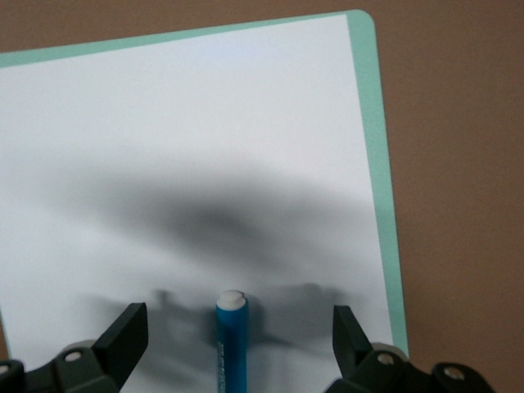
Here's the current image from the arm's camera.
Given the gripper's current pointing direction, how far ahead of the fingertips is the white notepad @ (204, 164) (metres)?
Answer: Approximately 0.015 m.
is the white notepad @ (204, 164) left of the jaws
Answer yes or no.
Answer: Yes.
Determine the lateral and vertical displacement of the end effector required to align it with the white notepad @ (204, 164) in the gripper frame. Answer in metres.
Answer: Left 0.021 m; up 0.077 m.
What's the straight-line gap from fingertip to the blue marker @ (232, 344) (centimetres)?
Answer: Approximately 1.9 cm.
